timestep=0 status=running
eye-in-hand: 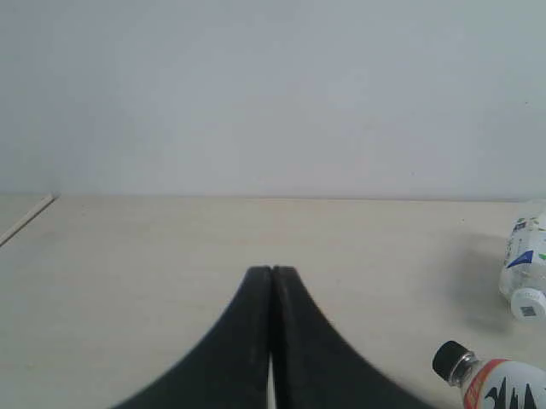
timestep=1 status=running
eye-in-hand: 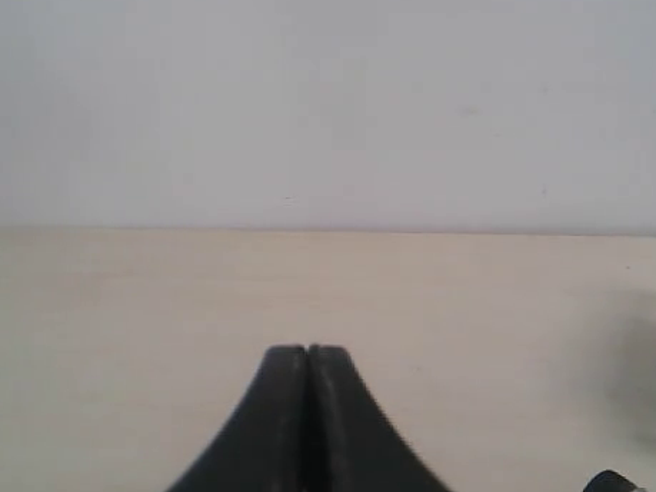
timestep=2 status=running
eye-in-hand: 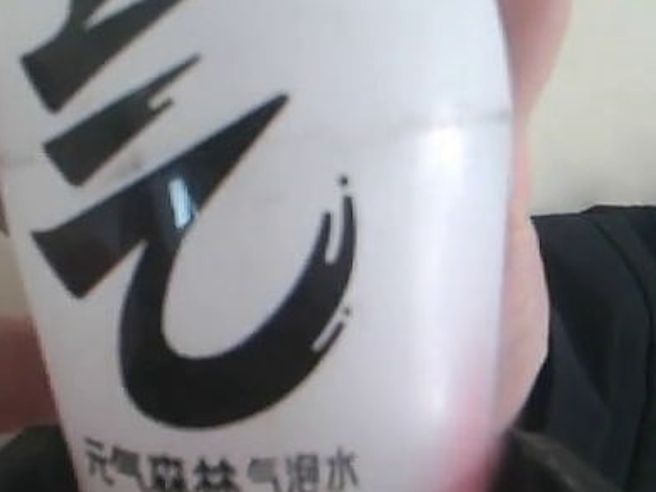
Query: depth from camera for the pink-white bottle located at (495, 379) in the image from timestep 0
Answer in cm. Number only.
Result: 29.5
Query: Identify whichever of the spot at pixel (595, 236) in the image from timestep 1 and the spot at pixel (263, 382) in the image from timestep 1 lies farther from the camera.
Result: spot at pixel (595, 236) in the image from timestep 1
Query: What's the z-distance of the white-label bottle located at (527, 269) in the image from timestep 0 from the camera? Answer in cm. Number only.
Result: 42.7
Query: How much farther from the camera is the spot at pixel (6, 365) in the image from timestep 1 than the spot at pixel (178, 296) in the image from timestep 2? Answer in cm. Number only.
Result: 41.7
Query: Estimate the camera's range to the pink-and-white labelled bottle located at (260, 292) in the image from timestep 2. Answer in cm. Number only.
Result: 8.1
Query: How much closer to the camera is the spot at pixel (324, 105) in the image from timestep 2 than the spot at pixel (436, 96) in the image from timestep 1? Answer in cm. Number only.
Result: 55.3
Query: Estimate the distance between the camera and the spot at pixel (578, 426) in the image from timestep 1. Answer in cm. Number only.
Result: 45.2
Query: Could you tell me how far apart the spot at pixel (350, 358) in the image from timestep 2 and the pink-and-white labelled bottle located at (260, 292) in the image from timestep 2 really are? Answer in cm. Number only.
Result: 1.2
